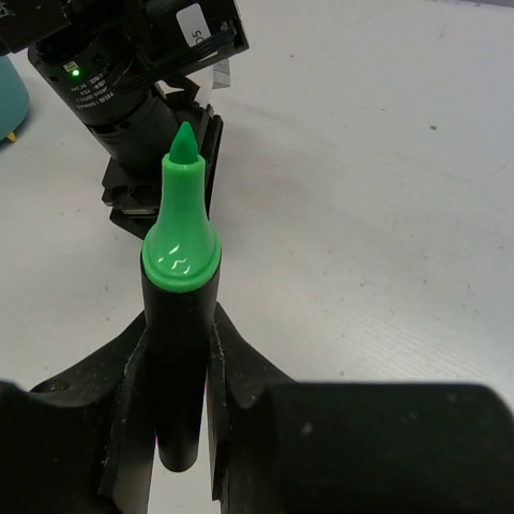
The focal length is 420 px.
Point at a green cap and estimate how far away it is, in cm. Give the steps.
Pixel: (180, 251)
Opposite edges: (173, 290), (203, 159)
Size in pixels = √((203 - 173)² + (290 - 159)²) = 134 px
Physical size ≈ 2.6 cm
Depth = focal length · physical size / size in pixels = 420 · 2.6 / 134 = 8.1 cm
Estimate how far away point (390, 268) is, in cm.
34.3
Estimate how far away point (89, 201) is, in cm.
46.2
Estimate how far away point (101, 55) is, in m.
0.23
